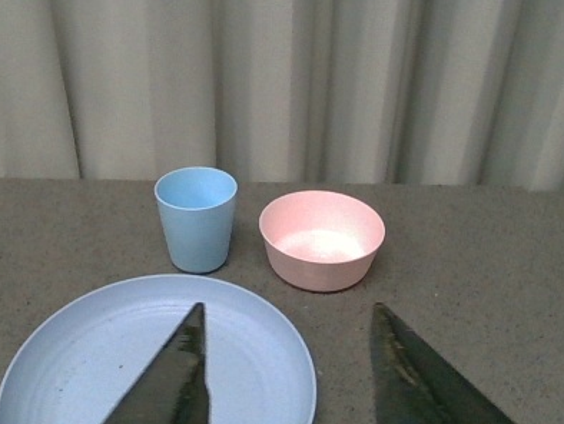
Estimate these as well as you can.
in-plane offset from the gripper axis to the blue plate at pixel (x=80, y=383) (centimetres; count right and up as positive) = -12.3, -27.9
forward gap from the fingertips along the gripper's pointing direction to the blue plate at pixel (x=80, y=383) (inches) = 9.0
